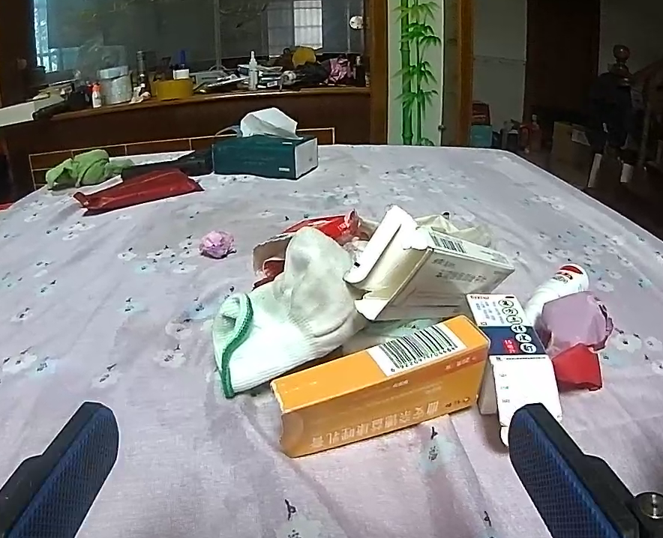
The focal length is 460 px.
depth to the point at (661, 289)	35 cm
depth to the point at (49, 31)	123 cm
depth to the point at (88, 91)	119 cm
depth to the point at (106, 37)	124 cm
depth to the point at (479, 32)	419 cm
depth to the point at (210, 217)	53 cm
